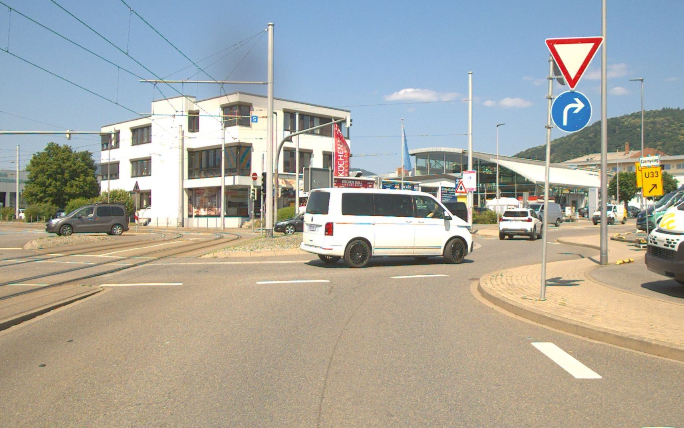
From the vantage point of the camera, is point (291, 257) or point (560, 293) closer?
point (560, 293)

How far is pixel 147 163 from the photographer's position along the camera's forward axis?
71.5m

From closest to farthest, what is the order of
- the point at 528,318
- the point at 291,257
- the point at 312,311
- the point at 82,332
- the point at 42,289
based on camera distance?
the point at 82,332 → the point at 528,318 → the point at 312,311 → the point at 42,289 → the point at 291,257

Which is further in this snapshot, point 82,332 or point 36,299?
point 36,299

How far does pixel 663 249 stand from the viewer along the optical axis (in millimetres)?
10140

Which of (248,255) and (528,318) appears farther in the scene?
(248,255)

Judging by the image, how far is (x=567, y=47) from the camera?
9.54 metres

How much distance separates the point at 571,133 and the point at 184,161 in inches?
2197

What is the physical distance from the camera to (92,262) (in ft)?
62.7

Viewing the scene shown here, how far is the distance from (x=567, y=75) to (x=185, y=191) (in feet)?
182

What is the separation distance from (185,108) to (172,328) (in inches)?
2221

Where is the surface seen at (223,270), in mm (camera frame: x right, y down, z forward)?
(-2984, 1344, 16378)

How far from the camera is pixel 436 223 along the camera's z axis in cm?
1728

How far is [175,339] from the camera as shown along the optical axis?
771 cm

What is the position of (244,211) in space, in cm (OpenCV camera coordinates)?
(-905, -21, 6010)

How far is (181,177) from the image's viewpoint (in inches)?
2429

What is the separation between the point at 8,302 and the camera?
33.4ft

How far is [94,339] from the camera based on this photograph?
25.4ft

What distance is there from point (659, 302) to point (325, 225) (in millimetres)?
8466

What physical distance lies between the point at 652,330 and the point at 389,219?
9.60 m

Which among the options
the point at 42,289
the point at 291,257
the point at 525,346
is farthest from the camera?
the point at 291,257

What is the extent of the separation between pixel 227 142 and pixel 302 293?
48603mm

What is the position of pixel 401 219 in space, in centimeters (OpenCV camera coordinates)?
(157, 13, 1686)
